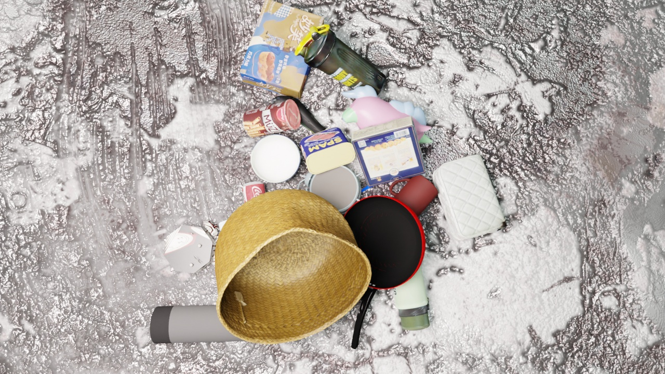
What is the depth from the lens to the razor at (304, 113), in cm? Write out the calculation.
Opposite edges: (277, 96), (324, 129)
Physical span parallel to the image plane ≈ 14.2 cm
Span in the image = √((324 - 277)² + (129 - 96)²) = 57 px
Focal length ≈ 480 px
Distance from the camera = focal length × physical span / span in the image = 480 × 14.2 / 57 = 119.6 cm
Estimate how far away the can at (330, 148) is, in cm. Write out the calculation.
Opposite edges: (305, 160), (352, 144)
Physical span parallel to the image plane ≈ 11.9 cm
Span in the image = √((352 - 305)² + (160 - 144)²) = 50 px
Distance from the camera = focal length × physical span / span in the image = 480 × 11.9 / 50 = 114.2 cm
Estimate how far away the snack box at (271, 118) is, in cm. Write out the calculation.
Opposite edges: (243, 126), (299, 112)
Physical span parallel to the image plane ≈ 13.7 cm
Span in the image = √((299 - 243)² + (126 - 112)²) = 58 px
Distance from the camera = focal length × physical span / span in the image = 480 × 13.7 / 58 = 113.4 cm
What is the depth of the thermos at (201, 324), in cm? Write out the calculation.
Opposite edges: (151, 340), (238, 338)
Physical span parallel to the image plane ≈ 19.9 cm
Span in the image = √((238 - 151)² + (340 - 338)²) = 87 px
Distance from the camera = focal length × physical span / span in the image = 480 × 19.9 / 87 = 109.8 cm
